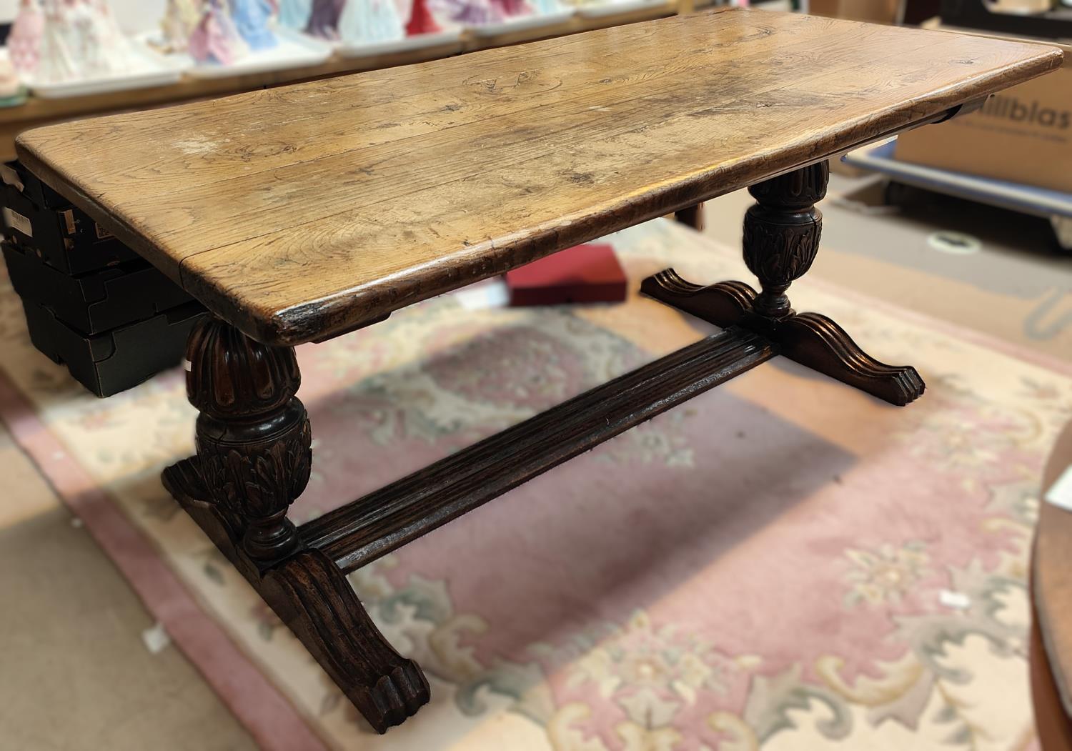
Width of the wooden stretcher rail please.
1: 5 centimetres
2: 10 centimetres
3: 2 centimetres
2

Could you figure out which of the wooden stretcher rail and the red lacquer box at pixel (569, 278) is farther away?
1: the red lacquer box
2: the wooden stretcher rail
1

